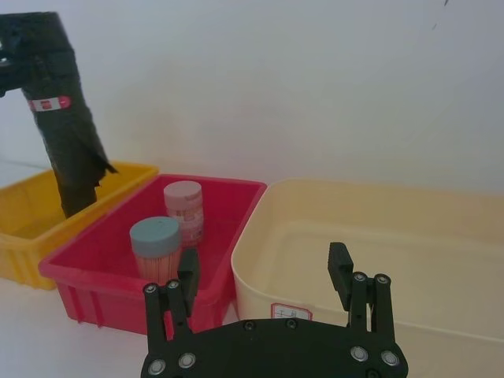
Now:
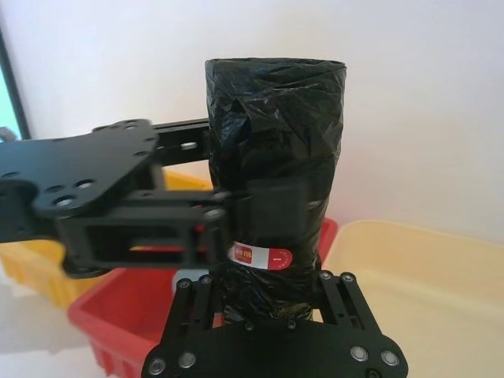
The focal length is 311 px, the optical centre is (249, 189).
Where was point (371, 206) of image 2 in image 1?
[295, 171]
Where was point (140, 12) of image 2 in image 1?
[73, 13]
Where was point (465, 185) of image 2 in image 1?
[360, 143]
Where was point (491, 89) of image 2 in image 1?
[366, 66]
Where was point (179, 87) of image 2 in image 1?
[118, 82]
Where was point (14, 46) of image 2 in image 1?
out of view
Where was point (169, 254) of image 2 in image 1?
moved
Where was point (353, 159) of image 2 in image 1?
[276, 132]
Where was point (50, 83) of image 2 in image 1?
out of view
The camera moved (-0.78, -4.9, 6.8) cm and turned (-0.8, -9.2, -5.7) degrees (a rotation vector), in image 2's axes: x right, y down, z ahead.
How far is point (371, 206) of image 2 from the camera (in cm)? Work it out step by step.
Same point in image 1: (295, 171)
Lens distortion: small
With the camera's turn undone = (295, 171) rotated by (0.8, 9.2, 5.7) degrees = (350, 173)
Parallax in y = 173 - 206 = -33 px
Pixels from centre = 173 - 189 = -16 px
Depth = (focal length * move down - pixels from centre * move ahead) / parallax = (311 * (-4.9) - (-16) * 6.8) / (-33) = (-1523.9 - (-108.8)) / (-33) = -1415.1 / (-33) = 42.9 cm
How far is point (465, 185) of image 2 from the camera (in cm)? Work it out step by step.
Same point in image 1: (360, 143)
Lens distortion: small
With the camera's turn undone = (360, 143) rotated by (0.8, 9.2, 5.7) degrees = (425, 150)
Parallax in x = 425 - 465 = -40 px
Pixels from centre = 425 - 249 = 176 px
Depth = (focal length * move right - pixels from centre * move ahead) / parallax = (311 * (-0.78) - 176 * 6.8) / (-40) = (-242.58 - 1196.8) / (-40) = -1439.38 / (-40) = 36.0 cm
